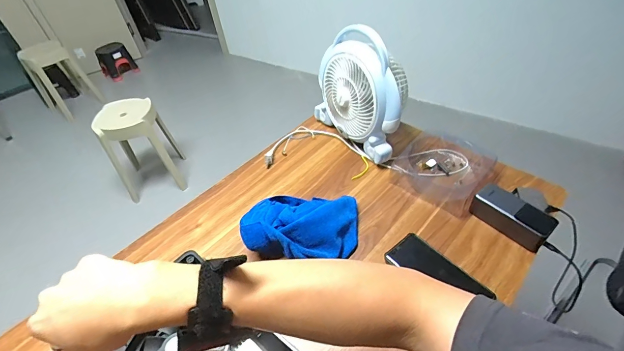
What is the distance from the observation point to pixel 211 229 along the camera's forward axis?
0.668 metres

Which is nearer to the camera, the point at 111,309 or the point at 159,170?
the point at 111,309

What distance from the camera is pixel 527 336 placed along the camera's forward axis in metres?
0.242

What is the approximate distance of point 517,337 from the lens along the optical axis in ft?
0.796

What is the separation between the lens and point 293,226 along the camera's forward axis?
570 mm

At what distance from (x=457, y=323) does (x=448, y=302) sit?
0.018m

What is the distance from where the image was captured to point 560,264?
548 millimetres

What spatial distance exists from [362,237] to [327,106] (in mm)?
369

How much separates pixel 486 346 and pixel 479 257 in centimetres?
36.1

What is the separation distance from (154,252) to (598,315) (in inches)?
50.42

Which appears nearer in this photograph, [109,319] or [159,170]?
[109,319]

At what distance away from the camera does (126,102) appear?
62.21 inches

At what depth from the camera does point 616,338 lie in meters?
1.013

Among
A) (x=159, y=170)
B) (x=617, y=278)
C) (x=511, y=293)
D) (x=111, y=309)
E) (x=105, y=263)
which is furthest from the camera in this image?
(x=159, y=170)

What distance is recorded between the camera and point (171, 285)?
0.273 meters

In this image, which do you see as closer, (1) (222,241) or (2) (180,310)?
(2) (180,310)

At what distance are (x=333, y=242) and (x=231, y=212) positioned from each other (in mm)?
243

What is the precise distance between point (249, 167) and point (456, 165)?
48.0 cm

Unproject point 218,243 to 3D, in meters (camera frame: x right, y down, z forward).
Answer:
(-0.184, 0.134, 0.644)

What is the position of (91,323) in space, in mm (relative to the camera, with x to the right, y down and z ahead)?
(-176, 118, 262)

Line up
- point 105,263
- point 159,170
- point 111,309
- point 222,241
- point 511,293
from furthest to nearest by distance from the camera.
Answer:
point 159,170
point 222,241
point 511,293
point 105,263
point 111,309

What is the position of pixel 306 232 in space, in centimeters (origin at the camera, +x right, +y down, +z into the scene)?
(-0.9, 9.9, 57.2)

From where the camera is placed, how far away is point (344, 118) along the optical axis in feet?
2.540
